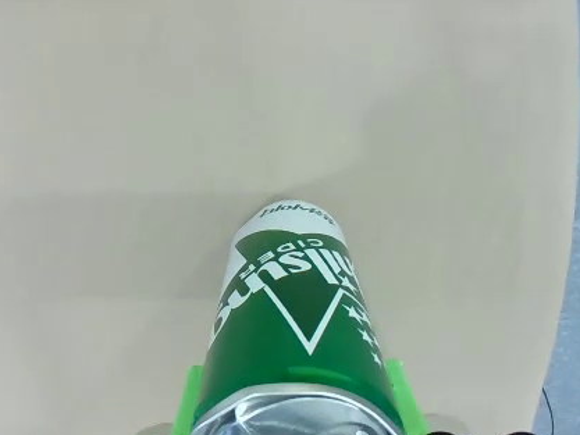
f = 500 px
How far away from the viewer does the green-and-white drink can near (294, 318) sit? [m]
About 0.117 m
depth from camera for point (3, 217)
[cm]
About 23.8 cm
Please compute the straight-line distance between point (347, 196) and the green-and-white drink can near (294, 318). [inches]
About 5.0 in
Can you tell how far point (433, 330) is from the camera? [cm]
About 25.9 cm
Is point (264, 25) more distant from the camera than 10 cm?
Yes
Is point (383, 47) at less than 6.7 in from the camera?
No
